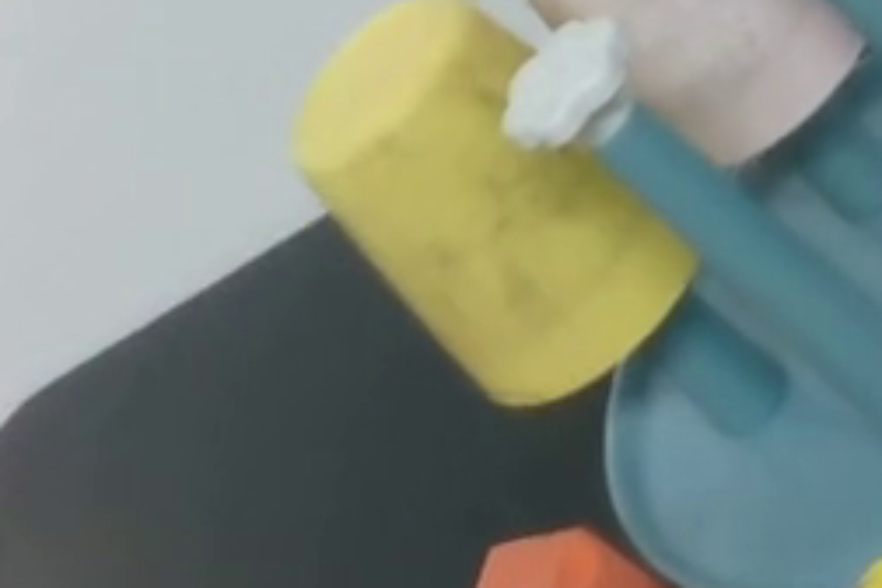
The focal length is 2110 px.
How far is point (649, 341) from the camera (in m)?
0.45
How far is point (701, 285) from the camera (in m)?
0.45
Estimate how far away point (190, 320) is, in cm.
69.8
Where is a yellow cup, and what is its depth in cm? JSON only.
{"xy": [526, 257], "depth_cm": 40.7}
